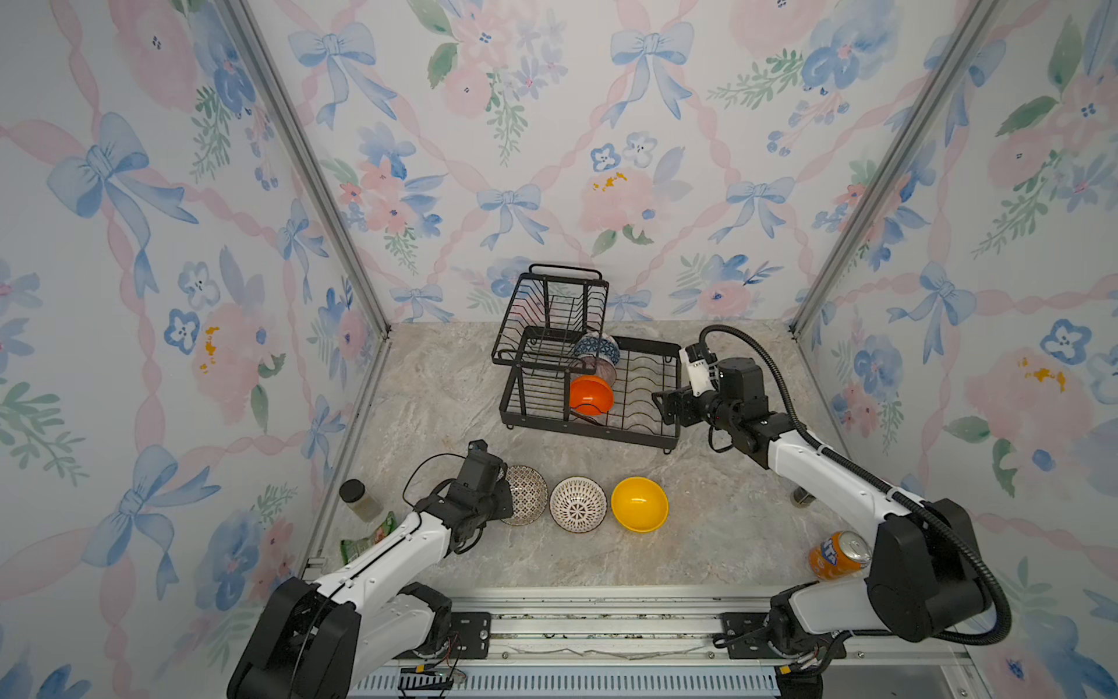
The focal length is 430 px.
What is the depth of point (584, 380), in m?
0.97
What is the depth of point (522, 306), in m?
0.93
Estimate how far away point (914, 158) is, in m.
0.87
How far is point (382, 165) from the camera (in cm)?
91.7
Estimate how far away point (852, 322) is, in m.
1.05
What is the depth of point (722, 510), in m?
0.90
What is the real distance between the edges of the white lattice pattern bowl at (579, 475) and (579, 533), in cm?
11.2
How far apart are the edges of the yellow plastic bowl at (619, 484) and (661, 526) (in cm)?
11.0
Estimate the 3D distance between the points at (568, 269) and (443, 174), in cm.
33.6
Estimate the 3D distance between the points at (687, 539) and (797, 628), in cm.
24.4
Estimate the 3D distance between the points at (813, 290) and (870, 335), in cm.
21.7
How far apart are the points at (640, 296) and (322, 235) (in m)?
0.79
